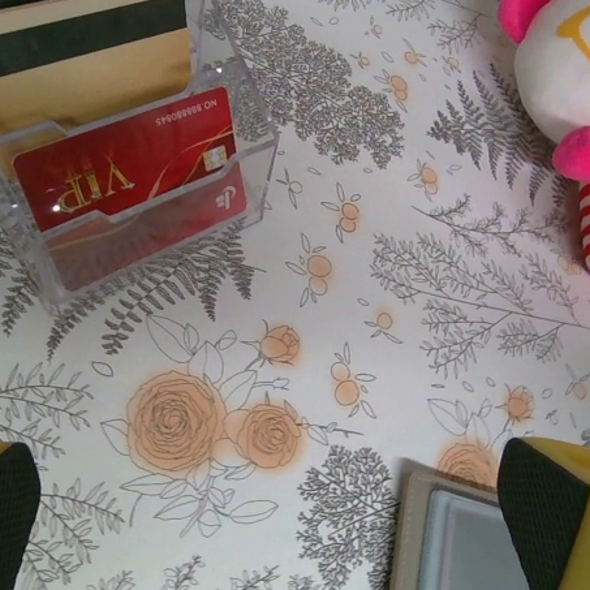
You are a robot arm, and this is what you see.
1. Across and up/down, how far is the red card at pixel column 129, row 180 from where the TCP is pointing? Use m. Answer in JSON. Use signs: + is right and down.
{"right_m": -0.05, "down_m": -0.02}
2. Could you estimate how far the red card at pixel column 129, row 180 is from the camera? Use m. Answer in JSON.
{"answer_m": 0.19}
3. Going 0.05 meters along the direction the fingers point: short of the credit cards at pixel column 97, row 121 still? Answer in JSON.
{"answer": true}
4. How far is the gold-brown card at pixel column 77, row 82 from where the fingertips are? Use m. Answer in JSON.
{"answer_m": 0.15}
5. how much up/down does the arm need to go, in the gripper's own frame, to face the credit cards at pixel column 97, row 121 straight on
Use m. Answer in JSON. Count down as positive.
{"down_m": -0.04}
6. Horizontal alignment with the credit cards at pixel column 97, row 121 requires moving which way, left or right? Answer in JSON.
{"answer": "left"}
